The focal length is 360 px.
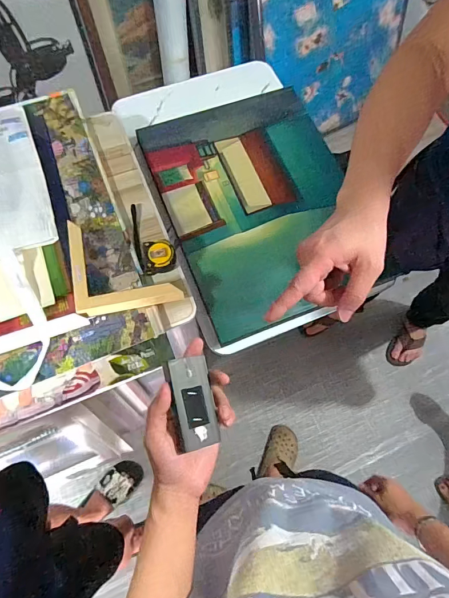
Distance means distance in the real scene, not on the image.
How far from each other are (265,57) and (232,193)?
91.2 cm

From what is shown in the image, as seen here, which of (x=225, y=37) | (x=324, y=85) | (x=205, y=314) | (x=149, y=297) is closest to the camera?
(x=149, y=297)

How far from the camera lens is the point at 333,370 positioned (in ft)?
4.89

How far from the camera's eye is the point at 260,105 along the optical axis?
998 millimetres

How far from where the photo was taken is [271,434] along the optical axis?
4.520 feet

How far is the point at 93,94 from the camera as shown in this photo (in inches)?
56.77

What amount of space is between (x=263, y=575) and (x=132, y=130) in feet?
3.26

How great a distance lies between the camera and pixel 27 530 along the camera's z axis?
68.2 cm

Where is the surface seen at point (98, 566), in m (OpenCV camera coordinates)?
(-0.254, 0.541, 0.731)

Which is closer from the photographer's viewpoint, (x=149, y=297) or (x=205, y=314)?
(x=149, y=297)

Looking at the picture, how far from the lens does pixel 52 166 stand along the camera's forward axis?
83.5 centimetres

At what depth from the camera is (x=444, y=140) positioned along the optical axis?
744mm

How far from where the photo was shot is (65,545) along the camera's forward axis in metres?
0.72

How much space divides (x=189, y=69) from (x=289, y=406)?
148.8 centimetres

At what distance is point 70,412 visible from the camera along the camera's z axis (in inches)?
38.90

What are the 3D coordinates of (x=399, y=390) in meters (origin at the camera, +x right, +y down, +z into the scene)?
(0.709, 0.372, 1.468)

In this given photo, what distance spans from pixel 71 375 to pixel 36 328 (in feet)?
0.37

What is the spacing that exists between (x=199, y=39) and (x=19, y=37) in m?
0.67

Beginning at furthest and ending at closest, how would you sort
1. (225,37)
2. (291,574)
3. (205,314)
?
(225,37)
(205,314)
(291,574)

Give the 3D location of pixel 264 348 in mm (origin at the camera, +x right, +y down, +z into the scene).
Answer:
(165, 205, 1486)

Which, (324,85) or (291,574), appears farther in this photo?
(324,85)

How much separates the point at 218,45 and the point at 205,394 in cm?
160.2
